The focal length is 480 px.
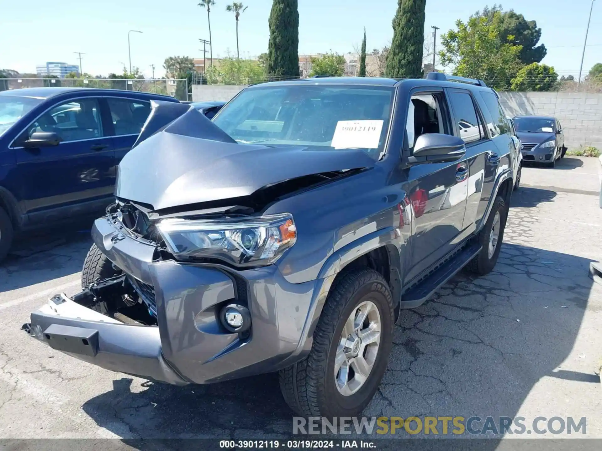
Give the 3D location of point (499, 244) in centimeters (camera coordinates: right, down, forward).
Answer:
(226, 21, 546)

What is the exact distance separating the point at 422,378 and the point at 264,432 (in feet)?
3.88

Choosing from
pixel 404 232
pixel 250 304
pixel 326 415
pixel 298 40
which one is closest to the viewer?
pixel 250 304

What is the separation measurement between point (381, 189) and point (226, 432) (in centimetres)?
162

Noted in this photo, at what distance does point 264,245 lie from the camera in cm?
209

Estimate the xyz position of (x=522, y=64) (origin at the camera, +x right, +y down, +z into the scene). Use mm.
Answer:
(16301, -11808, 35188)

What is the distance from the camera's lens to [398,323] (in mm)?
4027

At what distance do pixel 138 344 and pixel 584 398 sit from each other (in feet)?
9.12

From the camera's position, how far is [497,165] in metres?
4.84

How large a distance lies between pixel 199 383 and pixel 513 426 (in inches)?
73.1

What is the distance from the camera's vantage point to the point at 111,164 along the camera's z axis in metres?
6.03

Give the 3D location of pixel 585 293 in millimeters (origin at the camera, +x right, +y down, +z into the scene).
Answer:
(2898, 697, 4871)

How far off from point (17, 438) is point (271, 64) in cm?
2547

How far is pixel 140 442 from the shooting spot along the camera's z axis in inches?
100

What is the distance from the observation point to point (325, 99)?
351cm

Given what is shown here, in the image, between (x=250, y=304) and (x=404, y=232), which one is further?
(x=404, y=232)

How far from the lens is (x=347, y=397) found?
8.65ft

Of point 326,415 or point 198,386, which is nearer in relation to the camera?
point 326,415

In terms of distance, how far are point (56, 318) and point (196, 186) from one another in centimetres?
96

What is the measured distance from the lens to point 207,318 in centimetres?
207

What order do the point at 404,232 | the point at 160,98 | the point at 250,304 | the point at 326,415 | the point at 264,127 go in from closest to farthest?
the point at 250,304, the point at 326,415, the point at 404,232, the point at 264,127, the point at 160,98

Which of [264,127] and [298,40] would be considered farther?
[298,40]

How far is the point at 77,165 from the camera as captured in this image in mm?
5652
